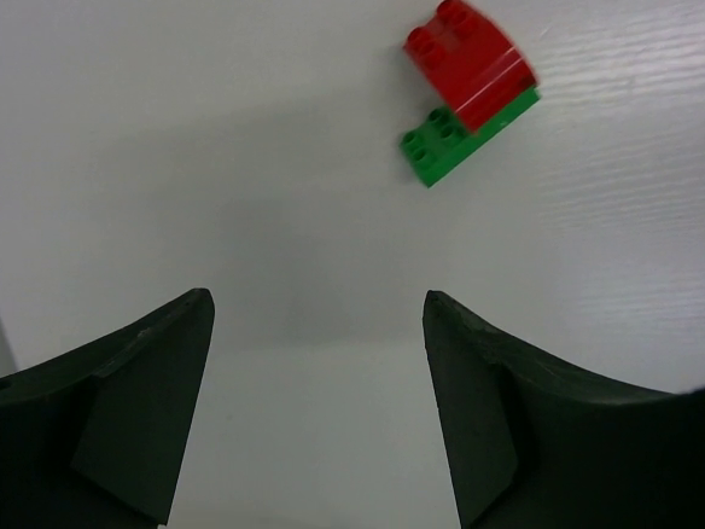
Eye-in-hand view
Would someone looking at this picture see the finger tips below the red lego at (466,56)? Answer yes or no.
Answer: yes
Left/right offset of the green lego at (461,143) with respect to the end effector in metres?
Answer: 0.064 m to the right
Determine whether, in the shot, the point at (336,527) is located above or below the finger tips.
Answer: below
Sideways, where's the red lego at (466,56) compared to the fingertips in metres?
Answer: 0.057 m to the right
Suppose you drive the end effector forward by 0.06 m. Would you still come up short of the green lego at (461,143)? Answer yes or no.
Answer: yes
